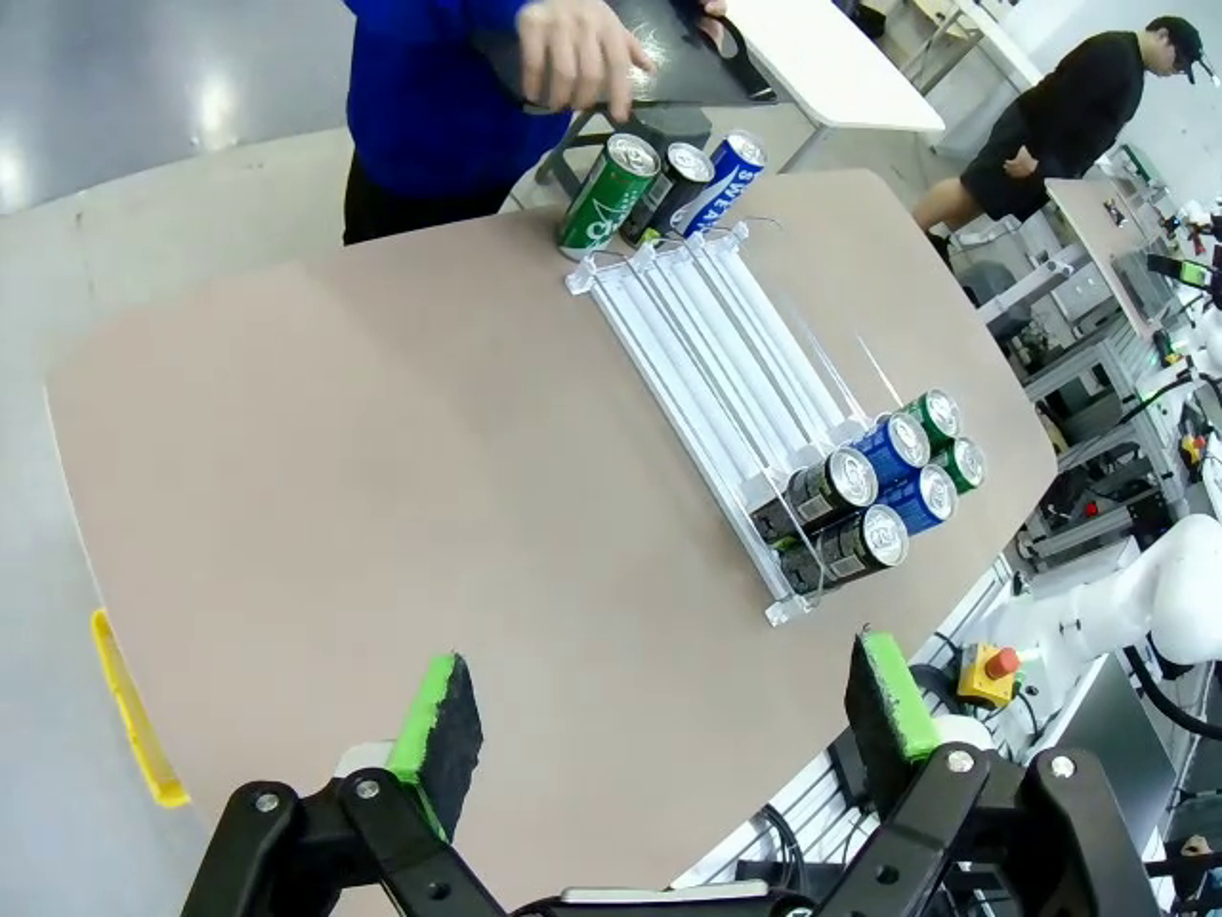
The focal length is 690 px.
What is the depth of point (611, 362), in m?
0.64
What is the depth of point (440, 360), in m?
0.56
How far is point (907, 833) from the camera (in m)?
0.08
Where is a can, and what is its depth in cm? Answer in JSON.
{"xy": [625, 167], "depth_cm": 56.0}
